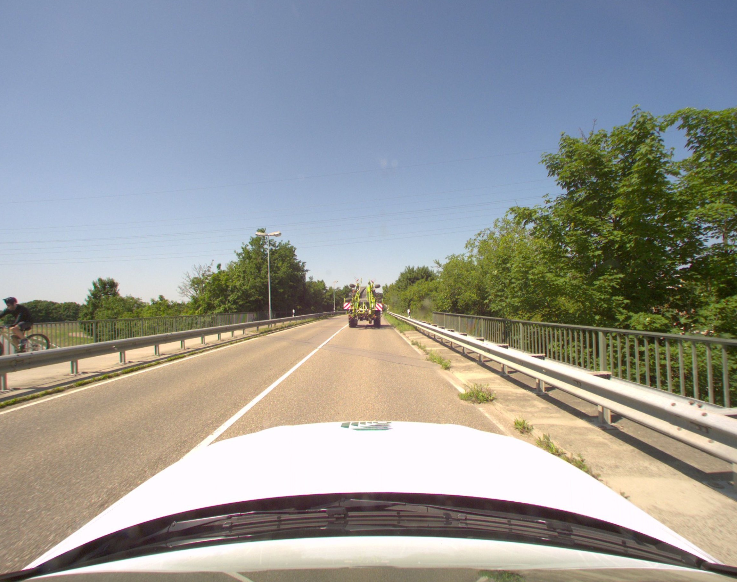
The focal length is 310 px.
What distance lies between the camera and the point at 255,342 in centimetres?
1320

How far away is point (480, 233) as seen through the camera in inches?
766

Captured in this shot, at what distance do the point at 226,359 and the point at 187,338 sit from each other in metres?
2.57

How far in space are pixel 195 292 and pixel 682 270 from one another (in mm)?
30858

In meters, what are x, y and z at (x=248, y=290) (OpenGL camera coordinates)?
(-11.78, -0.01, -30.16)

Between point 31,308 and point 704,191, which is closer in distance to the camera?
point 704,191

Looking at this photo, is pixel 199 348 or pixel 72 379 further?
pixel 199 348

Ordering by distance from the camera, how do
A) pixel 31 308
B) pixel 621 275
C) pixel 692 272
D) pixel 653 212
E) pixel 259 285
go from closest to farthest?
pixel 653 212, pixel 621 275, pixel 692 272, pixel 31 308, pixel 259 285

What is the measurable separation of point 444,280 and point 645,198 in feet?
34.3

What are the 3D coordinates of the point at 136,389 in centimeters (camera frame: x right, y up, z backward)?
(-425, -178, -552)

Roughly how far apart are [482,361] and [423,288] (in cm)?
2513

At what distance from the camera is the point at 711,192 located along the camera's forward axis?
6.06 metres

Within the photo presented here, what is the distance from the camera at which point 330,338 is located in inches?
575

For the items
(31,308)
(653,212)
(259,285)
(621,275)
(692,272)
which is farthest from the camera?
(259,285)

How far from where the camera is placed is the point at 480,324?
33.5ft

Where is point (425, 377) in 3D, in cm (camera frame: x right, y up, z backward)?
(119, -179, -647)

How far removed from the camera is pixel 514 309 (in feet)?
30.9

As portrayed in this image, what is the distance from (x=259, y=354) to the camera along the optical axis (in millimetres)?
9791

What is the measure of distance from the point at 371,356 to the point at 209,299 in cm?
2365

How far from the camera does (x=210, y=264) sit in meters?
29.7

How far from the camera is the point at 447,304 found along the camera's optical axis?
17.6m

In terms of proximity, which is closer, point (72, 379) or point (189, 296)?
point (72, 379)

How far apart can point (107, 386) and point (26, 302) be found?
5854 mm
